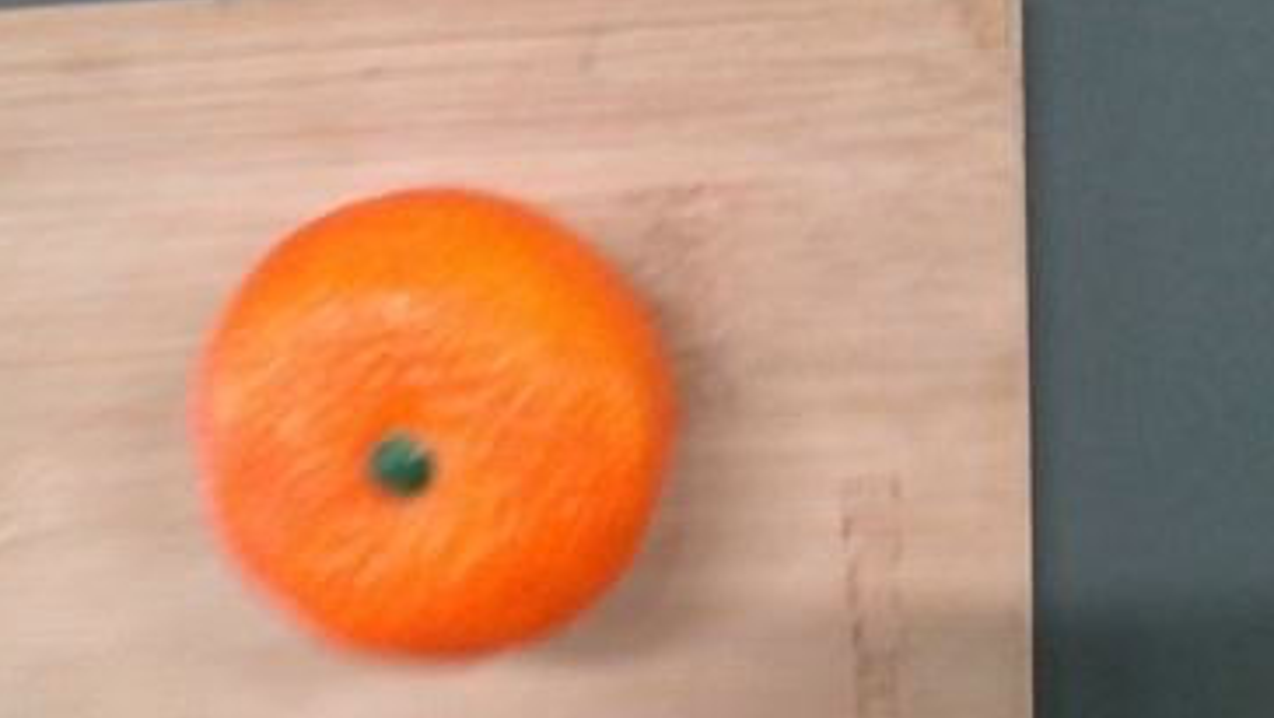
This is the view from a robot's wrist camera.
the orange width (real): 6.5 cm
viewer distance to the orange: 17.5 cm
